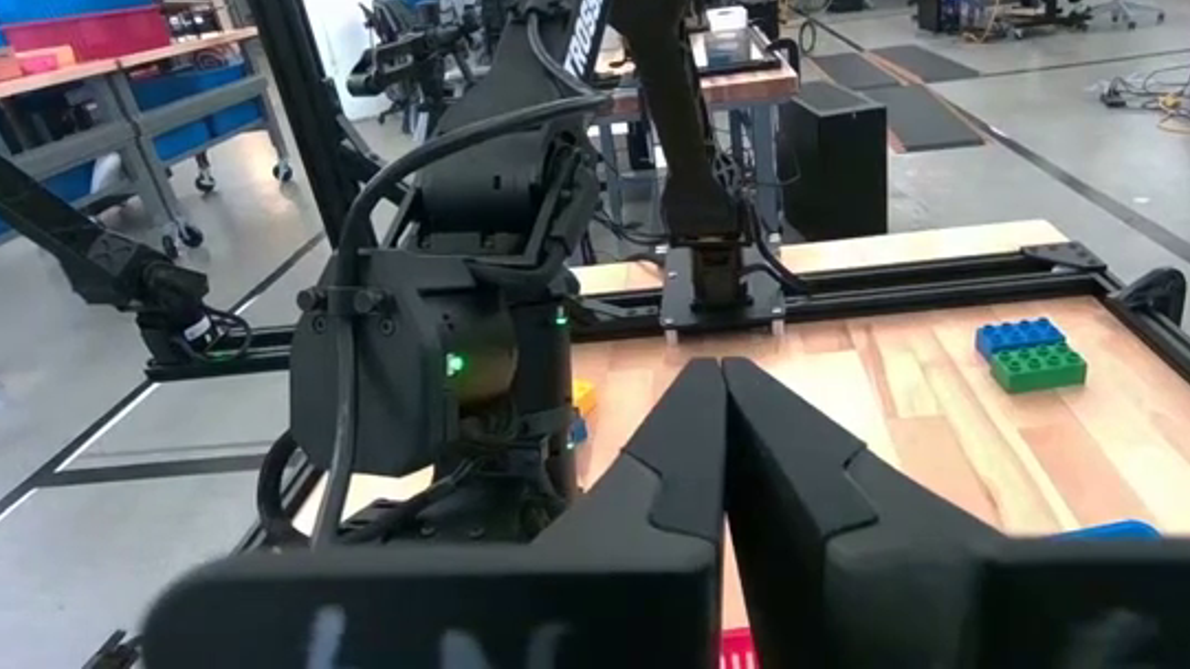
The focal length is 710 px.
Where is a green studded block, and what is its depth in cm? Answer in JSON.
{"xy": [1045, 368], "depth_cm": 56.9}
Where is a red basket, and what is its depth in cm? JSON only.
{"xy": [106, 34], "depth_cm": 323.0}
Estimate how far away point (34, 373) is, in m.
2.622
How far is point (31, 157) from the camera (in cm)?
291.9
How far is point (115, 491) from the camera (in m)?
1.919
